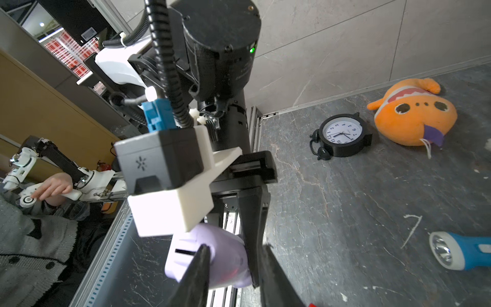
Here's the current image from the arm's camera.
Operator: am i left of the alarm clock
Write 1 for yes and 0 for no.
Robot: 1
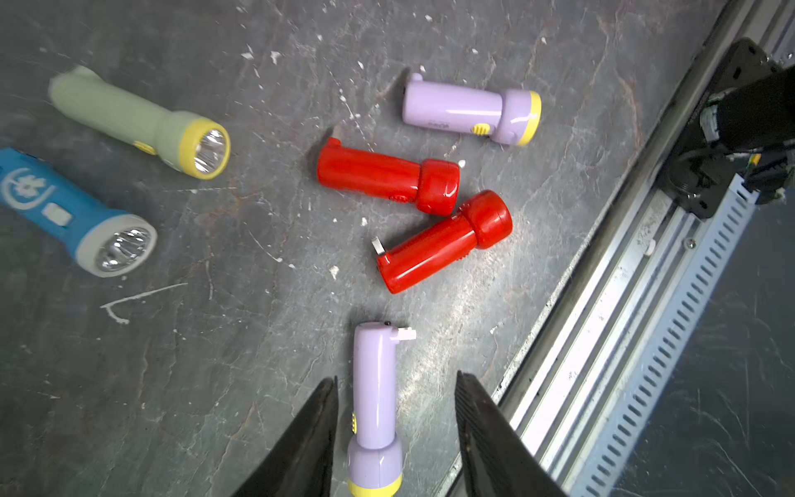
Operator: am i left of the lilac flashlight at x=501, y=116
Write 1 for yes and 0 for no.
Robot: 1
